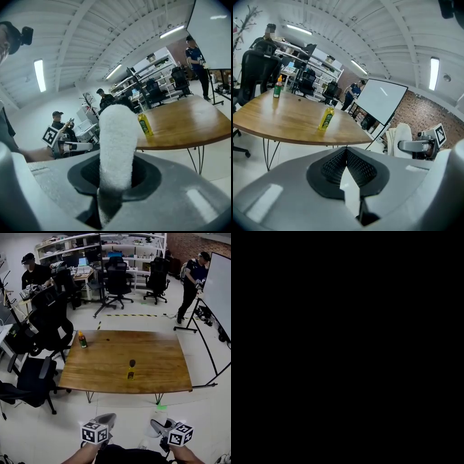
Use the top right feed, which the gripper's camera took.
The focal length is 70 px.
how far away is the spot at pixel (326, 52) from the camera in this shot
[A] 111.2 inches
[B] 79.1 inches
[A] 111.2 inches
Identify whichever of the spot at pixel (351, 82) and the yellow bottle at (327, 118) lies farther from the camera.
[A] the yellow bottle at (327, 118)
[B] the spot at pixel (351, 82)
[B] the spot at pixel (351, 82)
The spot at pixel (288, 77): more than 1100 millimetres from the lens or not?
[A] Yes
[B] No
[A] Yes
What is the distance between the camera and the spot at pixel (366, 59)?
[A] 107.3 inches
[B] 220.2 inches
[A] 107.3 inches
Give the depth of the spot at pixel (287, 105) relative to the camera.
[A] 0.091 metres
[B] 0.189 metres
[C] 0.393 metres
[C] 0.393 metres
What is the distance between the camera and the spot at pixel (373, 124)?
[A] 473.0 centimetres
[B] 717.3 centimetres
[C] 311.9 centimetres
[C] 311.9 centimetres
